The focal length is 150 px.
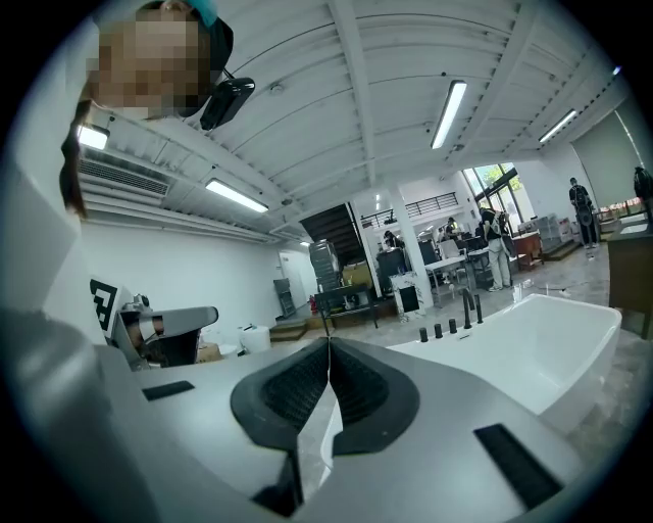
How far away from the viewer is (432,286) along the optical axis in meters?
2.915

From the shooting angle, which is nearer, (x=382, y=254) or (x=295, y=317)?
(x=382, y=254)

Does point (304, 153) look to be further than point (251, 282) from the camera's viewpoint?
No

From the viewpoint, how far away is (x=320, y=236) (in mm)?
4340

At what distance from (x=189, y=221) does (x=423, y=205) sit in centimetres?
757.2

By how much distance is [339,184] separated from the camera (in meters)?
3.036

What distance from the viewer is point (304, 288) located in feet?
17.965

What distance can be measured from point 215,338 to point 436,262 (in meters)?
4.473

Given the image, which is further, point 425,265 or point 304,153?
point 425,265

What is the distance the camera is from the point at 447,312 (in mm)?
2159

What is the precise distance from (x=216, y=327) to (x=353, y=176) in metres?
3.993

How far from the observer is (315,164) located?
229.2cm

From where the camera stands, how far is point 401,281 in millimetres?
2474

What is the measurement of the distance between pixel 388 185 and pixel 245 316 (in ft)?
14.021

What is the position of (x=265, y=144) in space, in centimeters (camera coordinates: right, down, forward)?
(-81.9, -153.3, 161.0)

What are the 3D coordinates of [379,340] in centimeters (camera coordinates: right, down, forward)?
(75.3, 117.2, 211.8)

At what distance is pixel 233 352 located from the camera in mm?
1901

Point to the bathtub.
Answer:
(530, 351)
